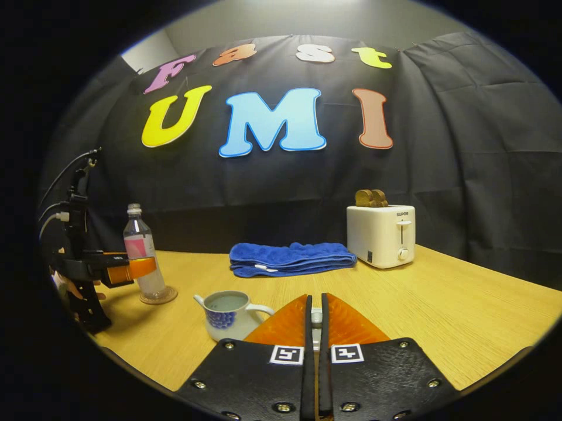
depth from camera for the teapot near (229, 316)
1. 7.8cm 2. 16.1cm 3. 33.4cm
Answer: 2. 16.1cm
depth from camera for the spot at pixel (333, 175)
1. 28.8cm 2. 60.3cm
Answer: 2. 60.3cm
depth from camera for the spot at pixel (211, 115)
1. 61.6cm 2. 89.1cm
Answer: 1. 61.6cm
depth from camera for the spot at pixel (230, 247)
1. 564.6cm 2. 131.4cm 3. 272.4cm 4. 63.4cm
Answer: 4. 63.4cm
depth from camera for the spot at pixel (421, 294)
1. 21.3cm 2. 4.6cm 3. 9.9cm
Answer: 1. 21.3cm
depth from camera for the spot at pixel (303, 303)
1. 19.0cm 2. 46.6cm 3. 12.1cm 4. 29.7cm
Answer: 3. 12.1cm
